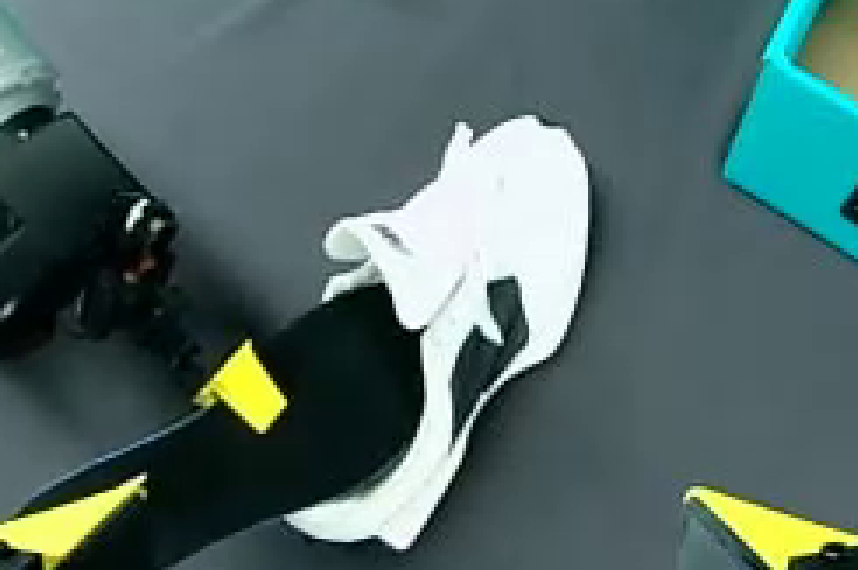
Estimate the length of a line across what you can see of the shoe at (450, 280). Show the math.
Real size ≈ 24.0 cm
Edges: (418, 534), (469, 135)
Size in pixels = sqrt((469 - 418)^2 + (534 - 135)^2) = 402 px
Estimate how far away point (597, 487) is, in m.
0.421
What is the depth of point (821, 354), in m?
0.421
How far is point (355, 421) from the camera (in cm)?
36.6
